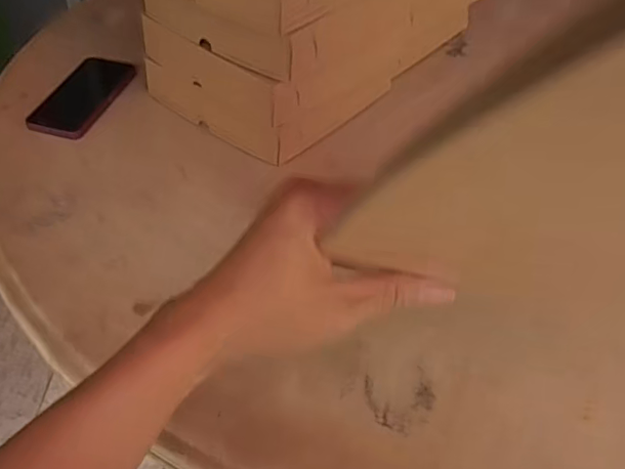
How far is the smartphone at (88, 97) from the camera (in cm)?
75.4
